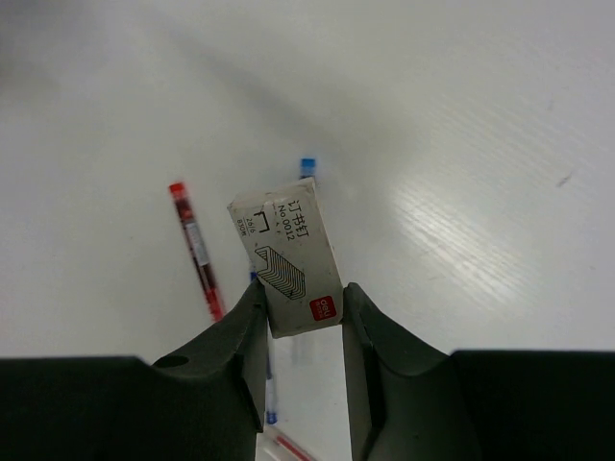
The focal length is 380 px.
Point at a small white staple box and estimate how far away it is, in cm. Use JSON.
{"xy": [279, 223], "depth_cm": 13.0}
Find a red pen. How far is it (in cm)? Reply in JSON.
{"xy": [195, 242], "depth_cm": 25.8}
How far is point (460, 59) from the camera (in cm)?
22.3
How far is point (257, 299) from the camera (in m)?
0.12
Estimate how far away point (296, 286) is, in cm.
13.4
